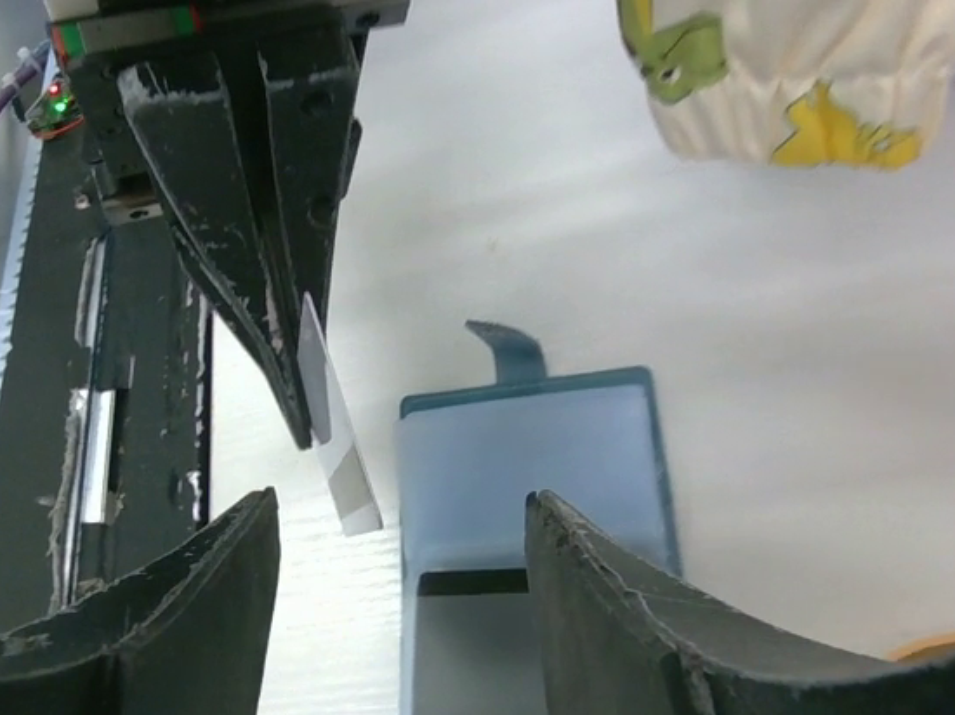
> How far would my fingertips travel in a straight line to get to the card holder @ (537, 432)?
Estimated at 15.3 centimeters.
